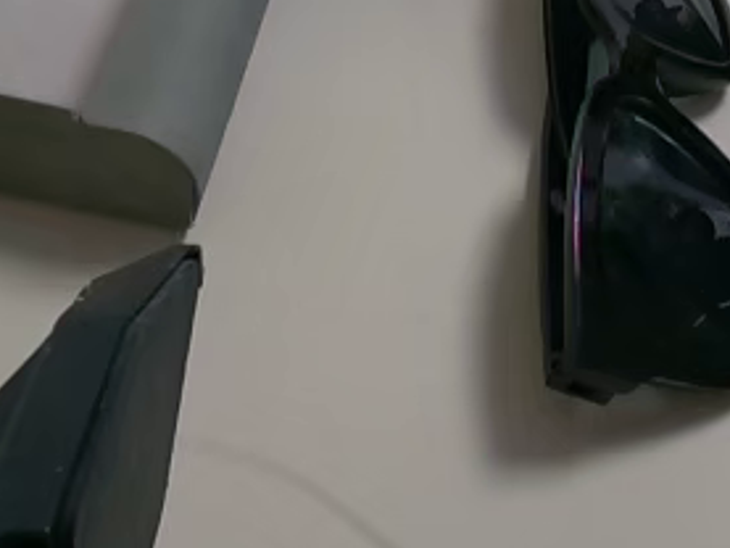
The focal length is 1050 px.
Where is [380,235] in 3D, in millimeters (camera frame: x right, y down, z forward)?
(3, -8, 209)

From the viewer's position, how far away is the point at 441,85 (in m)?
0.235

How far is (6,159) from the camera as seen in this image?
19.5cm

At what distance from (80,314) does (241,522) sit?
0.077 metres

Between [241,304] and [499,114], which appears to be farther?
[499,114]

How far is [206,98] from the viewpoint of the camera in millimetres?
202

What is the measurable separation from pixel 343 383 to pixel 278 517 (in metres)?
0.028

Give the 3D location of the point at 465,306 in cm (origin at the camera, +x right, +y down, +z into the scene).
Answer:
(2.0, 0.6, 20.2)

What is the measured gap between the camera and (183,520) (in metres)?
0.172

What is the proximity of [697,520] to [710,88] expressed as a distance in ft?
0.353

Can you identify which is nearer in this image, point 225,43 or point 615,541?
point 615,541

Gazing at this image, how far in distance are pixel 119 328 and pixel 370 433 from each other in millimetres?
88

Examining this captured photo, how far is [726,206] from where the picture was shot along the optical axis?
0.678ft

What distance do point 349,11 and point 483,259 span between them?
0.076 m

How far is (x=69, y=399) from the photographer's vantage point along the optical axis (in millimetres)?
93

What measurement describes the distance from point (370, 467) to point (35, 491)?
4.04 inches

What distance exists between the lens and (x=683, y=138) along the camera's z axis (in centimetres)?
20.9

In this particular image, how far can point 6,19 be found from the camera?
230mm

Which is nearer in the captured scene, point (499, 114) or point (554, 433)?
point (554, 433)

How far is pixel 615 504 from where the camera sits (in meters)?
0.181

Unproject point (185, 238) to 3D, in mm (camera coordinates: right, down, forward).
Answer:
(-35, -7, 205)
